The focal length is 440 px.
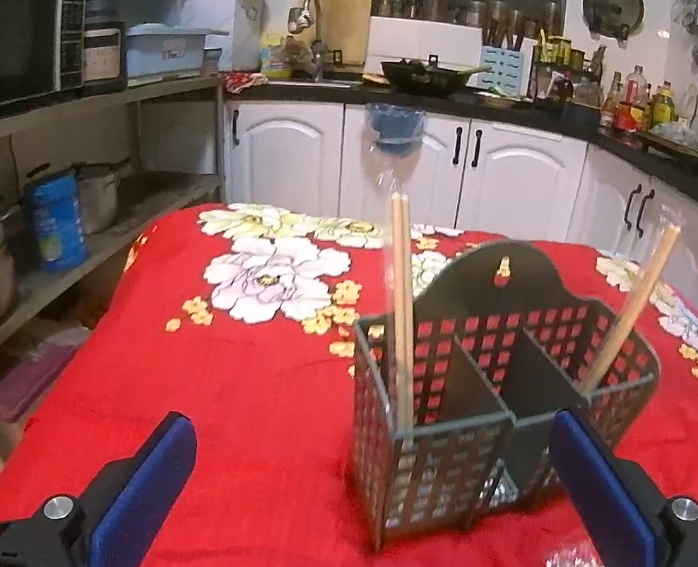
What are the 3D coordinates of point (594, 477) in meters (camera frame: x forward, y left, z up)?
(0.076, -0.053, -0.042)

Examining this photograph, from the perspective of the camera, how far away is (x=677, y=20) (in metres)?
1.248

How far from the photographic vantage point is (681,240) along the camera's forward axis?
719 mm

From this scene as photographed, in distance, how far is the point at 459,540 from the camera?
0.746 feet

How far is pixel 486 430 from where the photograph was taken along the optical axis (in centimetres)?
19.2

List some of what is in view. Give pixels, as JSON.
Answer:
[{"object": "dark perforated utensil caddy", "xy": [480, 408]}]

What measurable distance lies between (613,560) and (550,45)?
196.8cm

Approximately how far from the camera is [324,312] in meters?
0.440

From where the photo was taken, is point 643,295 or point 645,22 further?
point 645,22

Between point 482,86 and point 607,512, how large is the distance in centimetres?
191.2

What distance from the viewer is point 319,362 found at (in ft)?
1.239

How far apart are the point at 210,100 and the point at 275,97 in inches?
9.16

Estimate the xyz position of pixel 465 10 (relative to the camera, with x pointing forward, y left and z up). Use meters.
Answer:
(1.611, -0.502, 1.213)

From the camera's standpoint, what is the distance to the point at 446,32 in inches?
64.24

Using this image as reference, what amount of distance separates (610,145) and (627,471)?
51.29 inches

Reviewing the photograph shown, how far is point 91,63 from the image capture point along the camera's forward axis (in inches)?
30.22

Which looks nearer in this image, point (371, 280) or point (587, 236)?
point (371, 280)

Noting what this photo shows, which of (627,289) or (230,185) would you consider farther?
(230,185)
